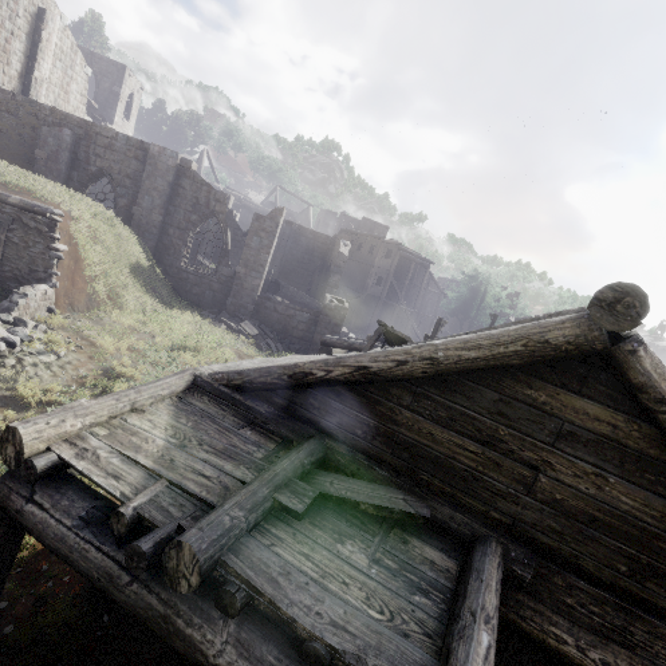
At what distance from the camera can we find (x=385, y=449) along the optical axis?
5092mm

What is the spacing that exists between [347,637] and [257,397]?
3.29 metres

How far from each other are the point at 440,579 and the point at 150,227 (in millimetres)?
21151

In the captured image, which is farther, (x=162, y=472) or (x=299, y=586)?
(x=162, y=472)

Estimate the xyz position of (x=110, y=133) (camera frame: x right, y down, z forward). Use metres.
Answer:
(-10.30, -9.24, 20.60)

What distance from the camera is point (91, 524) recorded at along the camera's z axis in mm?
3900

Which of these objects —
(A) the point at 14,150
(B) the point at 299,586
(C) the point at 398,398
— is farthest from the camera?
(A) the point at 14,150

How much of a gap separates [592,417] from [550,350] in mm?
807

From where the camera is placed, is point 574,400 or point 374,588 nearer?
point 374,588

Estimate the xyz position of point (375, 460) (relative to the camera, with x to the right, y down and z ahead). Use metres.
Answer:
(0.53, 1.56, 5.16)

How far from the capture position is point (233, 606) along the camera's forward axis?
3286 mm

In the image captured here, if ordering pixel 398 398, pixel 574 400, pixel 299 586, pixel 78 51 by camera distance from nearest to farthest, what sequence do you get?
pixel 299 586 → pixel 574 400 → pixel 398 398 → pixel 78 51

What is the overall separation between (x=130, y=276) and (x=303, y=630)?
16329 mm

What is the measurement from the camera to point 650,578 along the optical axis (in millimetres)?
3974

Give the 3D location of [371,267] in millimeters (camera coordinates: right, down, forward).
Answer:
(3906, -6454, 42804)

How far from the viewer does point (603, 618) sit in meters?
4.07

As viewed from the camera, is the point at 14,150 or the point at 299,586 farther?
the point at 14,150

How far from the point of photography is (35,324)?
479 inches

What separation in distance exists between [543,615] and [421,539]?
1.44 metres

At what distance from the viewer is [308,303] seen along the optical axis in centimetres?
2786

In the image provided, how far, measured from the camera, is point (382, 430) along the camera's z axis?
509 centimetres

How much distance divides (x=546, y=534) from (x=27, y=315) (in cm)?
1376

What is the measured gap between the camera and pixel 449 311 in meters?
61.0
